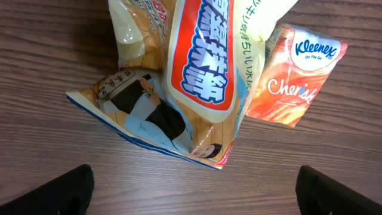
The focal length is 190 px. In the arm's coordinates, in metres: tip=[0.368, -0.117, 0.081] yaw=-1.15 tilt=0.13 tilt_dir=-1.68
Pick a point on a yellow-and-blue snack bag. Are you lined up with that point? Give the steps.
Yellow-and-blue snack bag: at (203, 77)
Going straight down, the gripper lands at: (184, 139)
Error right in the image ≈ 0.009 m
Error up in the image ≈ 0.041 m
Image right, in the arm's axes = (cos(yaw), sin(yaw)) = (cos(-1.15), sin(-1.15)) = (0.408, -0.913)
Image up, in the arm's axes = (-sin(yaw), cos(yaw)) = (0.913, 0.408)
Move = error right × image right + error up × image up = 0.009 × (0.408, -0.913) + 0.041 × (0.913, 0.408) = (0.041, 0.009) m
Goal = tip + move = (0.368, -0.117) + (0.041, 0.009) = (0.409, -0.108) m
Distance to move = √(0.041² + 0.009²) = 0.042 m
Lined up (within 0.02 m)? 0.042 ≥ 0.02, so no
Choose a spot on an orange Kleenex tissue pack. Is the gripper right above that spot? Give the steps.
Orange Kleenex tissue pack: at (297, 77)
Going straight down, the gripper lands at: (184, 139)
Error right in the image ≈ 0.083 m
Error up in the image ≈ 0.027 m
Image right, in the arm's axes = (cos(yaw), sin(yaw)) = (cos(-1.15), sin(-1.15)) = (0.408, -0.913)
Image up, in the arm's axes = (-sin(yaw), cos(yaw)) = (0.913, 0.408)
Move = error right × image right + error up × image up = 0.083 × (0.408, -0.913) + 0.027 × (0.913, 0.408) = (0.059, -0.065) m
Goal = tip + move = (0.368, -0.117) + (0.059, -0.065) = (0.427, -0.182) m
Distance to move = √(0.059² + (-0.065)²) = 0.088 m
Lined up (within 0.02 m)? 0.088 ≥ 0.02, so no
